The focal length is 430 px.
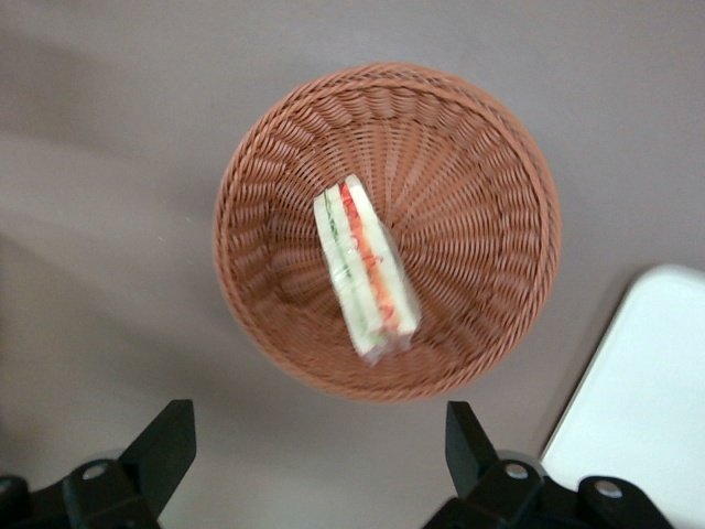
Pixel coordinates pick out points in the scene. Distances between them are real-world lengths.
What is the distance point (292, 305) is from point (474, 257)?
0.183m

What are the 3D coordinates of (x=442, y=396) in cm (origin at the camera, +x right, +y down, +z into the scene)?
(9.4, 13.6, 46.1)

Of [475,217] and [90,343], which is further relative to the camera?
[90,343]

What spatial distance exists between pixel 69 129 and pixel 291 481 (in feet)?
1.447

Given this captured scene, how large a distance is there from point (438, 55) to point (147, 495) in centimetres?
37.4

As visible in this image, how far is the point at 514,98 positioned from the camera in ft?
1.219

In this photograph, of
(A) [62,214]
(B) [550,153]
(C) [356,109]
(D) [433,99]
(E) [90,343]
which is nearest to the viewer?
(D) [433,99]

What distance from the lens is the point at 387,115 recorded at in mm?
370

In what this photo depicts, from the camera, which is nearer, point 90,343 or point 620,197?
point 620,197

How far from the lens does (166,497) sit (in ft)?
0.405

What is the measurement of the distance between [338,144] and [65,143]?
0.262m

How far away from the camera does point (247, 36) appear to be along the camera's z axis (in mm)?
369

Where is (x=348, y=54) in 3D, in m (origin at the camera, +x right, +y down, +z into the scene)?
(-0.006, -0.187, 0.370)

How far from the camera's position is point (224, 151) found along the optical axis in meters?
0.399

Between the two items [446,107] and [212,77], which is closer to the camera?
[446,107]

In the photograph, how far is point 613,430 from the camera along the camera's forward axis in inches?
18.05

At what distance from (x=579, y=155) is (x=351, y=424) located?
35.7cm

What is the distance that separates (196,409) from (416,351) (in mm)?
260

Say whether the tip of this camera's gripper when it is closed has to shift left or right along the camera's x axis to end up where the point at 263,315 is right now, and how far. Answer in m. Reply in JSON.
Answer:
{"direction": "left", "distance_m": 0.075}

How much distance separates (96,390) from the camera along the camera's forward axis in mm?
483

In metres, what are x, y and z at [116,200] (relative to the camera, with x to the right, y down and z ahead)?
(-0.235, -0.069, 0.418)

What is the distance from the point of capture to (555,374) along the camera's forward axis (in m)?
0.445

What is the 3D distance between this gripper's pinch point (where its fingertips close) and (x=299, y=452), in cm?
36.8

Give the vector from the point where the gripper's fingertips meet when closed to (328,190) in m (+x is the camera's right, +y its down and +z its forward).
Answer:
(-0.011, -0.122, 0.209)

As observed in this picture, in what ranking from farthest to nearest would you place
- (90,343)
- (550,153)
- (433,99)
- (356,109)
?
(90,343)
(550,153)
(356,109)
(433,99)

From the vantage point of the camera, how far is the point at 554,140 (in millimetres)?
380

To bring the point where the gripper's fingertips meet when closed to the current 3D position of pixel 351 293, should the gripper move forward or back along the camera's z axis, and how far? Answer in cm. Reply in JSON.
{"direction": "forward", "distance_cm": 16.0}
